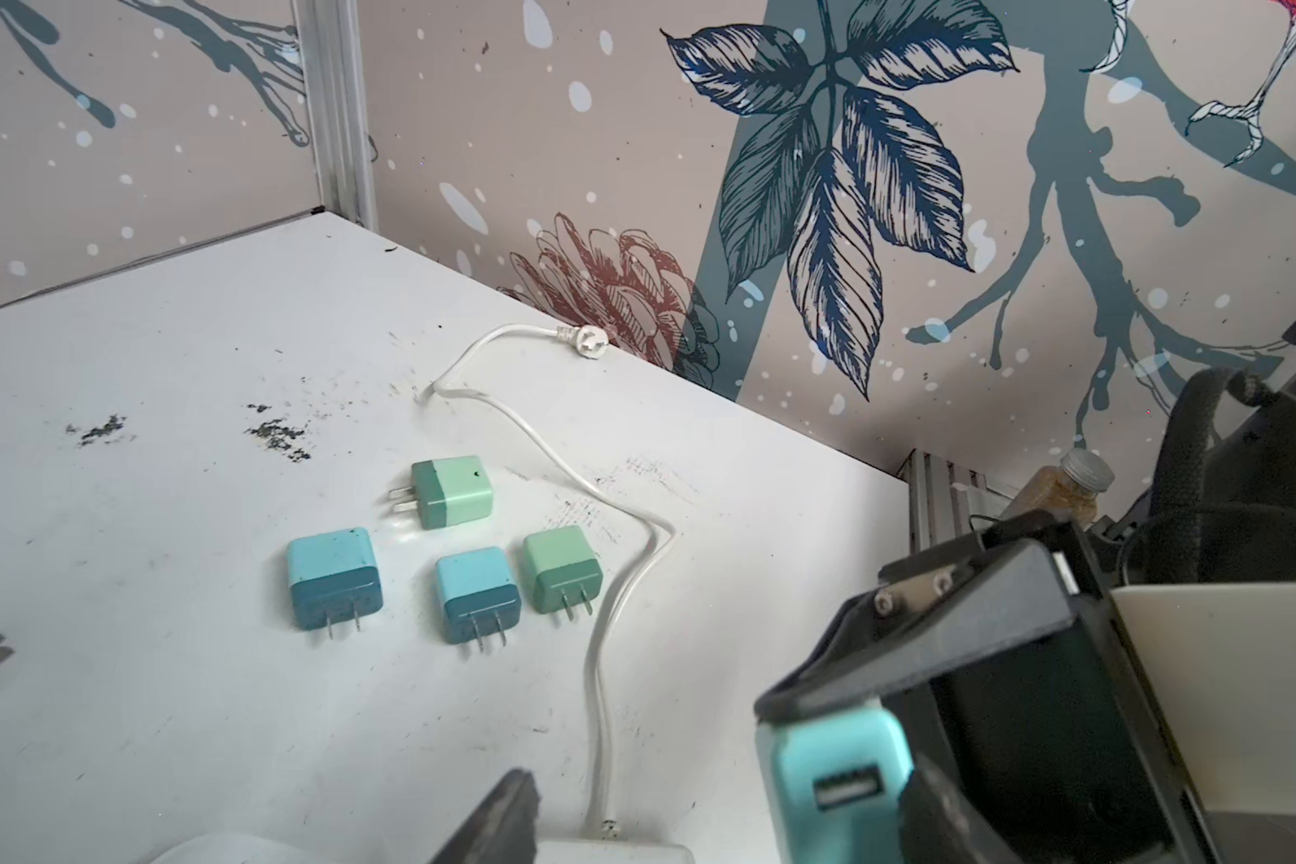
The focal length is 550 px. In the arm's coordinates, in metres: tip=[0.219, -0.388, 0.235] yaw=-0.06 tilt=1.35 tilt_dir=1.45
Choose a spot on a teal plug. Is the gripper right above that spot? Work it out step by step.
Teal plug: pixel (446, 493)
Going straight down, the gripper lands: below the image
Gap right in the image ≈ -0.130 m
Gap up in the image ≈ 0.237 m
Image right, in the arm's axes = (cos(yaw), sin(yaw)) = (cos(-0.06), sin(-0.06)) = (0.998, -0.060)
Image up, in the arm's axes = (-sin(yaw), cos(yaw)) = (0.060, 0.998)
Move = gap right · image right + gap up · image up = -0.130 · (0.998, -0.060) + 0.237 · (0.060, 0.998) = (-0.116, 0.244) m
New position = tip + move = (0.219, -0.388) + (-0.116, 0.244) = (0.103, -0.144) m
Distance to move = √((-0.116)² + 0.244²) = 0.270 m
Lined up (within 0.02 m)? 0.270 ≥ 0.02, so no
